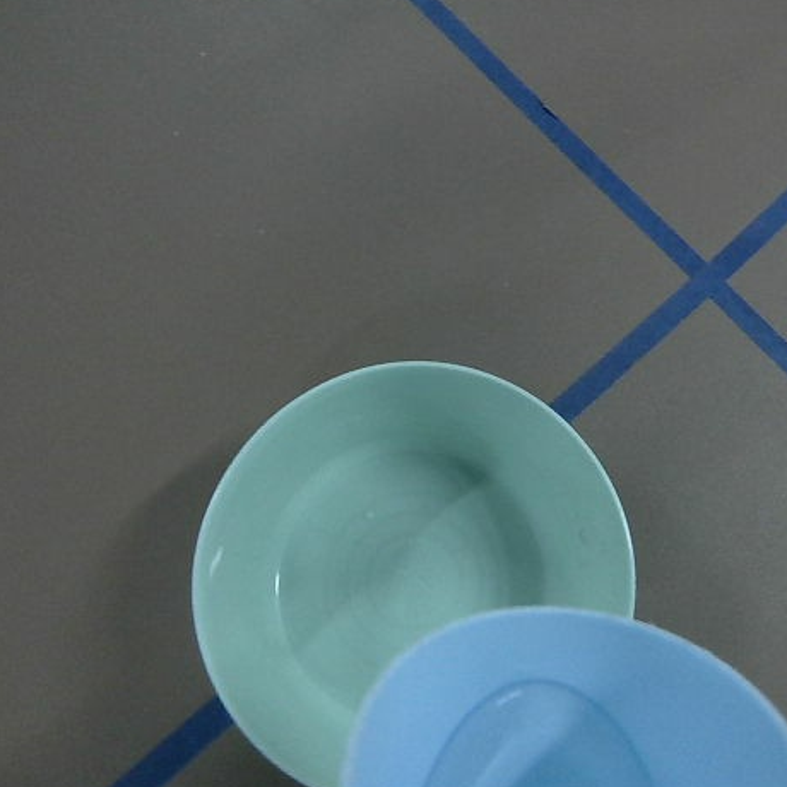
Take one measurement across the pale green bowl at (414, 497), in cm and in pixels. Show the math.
Actual size ≈ 11.9 cm
Edges: (206, 661), (579, 437)
Size in pixels = √((579 − 206)² + (661 − 437)²) = 435 px
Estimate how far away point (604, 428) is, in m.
0.280
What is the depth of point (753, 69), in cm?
33.4
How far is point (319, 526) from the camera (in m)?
0.245
